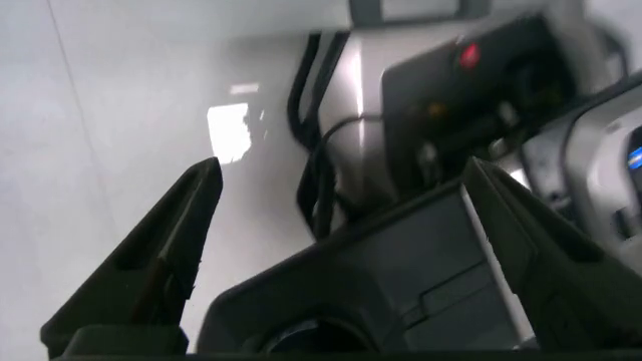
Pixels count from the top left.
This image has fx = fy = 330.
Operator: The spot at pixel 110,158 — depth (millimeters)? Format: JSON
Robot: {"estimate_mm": 545}
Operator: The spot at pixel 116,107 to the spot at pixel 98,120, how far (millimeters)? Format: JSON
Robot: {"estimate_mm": 37}
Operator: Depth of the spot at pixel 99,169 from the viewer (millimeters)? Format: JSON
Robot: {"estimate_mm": 546}
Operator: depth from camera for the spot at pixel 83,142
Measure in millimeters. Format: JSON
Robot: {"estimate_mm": 544}
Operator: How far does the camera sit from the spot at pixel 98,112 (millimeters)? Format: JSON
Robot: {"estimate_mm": 538}
